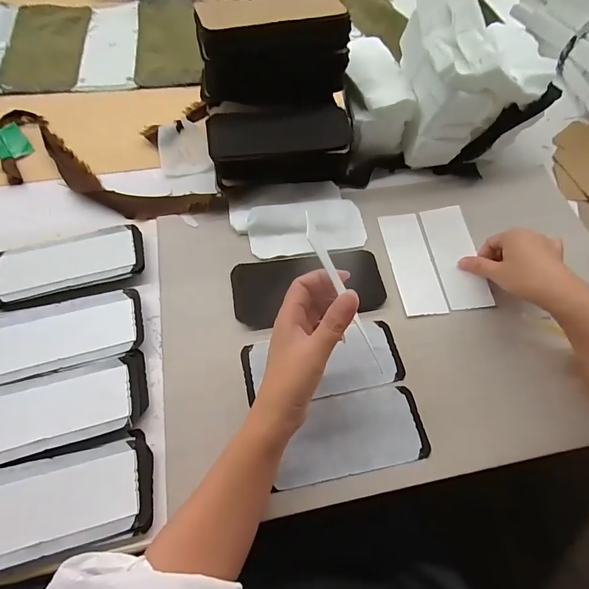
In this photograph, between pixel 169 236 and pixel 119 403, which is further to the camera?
pixel 169 236

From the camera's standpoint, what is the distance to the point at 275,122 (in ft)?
1.65

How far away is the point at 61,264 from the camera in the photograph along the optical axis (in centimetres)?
60.3

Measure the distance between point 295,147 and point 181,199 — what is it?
0.17 metres

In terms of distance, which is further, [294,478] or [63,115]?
[63,115]

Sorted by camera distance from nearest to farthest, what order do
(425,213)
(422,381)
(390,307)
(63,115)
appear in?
(422,381) → (390,307) → (425,213) → (63,115)

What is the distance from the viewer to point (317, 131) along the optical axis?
1.683 ft

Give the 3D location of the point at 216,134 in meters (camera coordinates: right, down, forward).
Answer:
(-0.095, -0.195, 0.465)

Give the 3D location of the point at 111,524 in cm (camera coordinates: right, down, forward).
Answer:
(-15.1, 19.1, 31.6)

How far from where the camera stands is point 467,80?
16.95 inches

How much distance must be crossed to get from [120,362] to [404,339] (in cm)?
30.0

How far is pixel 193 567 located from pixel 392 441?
7.89 inches

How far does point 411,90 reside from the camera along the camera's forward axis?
49.6 centimetres

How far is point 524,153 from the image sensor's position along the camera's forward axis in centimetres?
56.3

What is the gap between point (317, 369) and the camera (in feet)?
0.97

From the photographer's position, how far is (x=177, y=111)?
0.57 meters

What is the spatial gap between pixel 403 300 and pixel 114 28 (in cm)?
68.1

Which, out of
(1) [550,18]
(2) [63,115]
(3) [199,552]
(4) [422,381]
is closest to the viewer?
(3) [199,552]

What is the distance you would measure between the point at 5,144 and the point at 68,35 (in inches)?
10.25

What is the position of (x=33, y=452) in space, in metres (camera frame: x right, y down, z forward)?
(-0.234, 0.142, 0.343)

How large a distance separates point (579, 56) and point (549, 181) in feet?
0.78

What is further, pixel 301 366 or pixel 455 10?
pixel 455 10

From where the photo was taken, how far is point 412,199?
52.0cm
